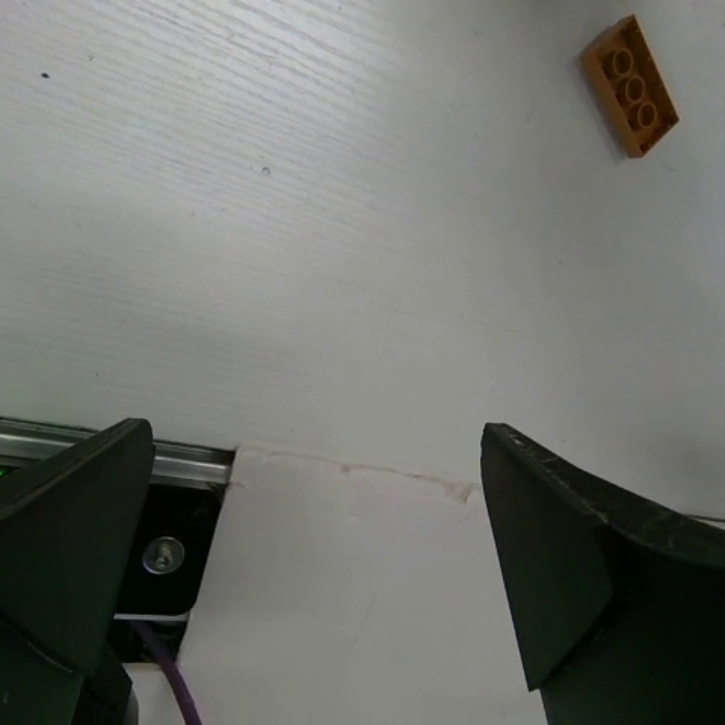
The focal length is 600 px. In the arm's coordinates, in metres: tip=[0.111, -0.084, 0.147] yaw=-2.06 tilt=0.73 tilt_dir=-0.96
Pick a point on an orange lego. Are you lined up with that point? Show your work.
Orange lego: at (620, 64)
Where the gripper would land if lowered vertically: (210, 334)
Offset right in the image ≈ 0.219 m
Offset up in the image ≈ 0.132 m
Image right, in the arm's axes = (cos(yaw), sin(yaw)) = (cos(-2.06), sin(-2.06)) = (-0.470, -0.883)
Image up, in the arm's axes = (-sin(yaw), cos(yaw)) = (0.883, -0.470)
Move = offset right × image right + offset up × image up = 0.219 × (-0.470, -0.883) + 0.132 × (0.883, -0.470) = (0.014, -0.255) m
Target = tip + move = (0.111, -0.084) + (0.014, -0.255) = (0.125, -0.339) m
Distance to move = √(0.014² + (-0.255)²) = 0.255 m
Lined up (within 0.02 m)? 0.255 ≥ 0.02, so no
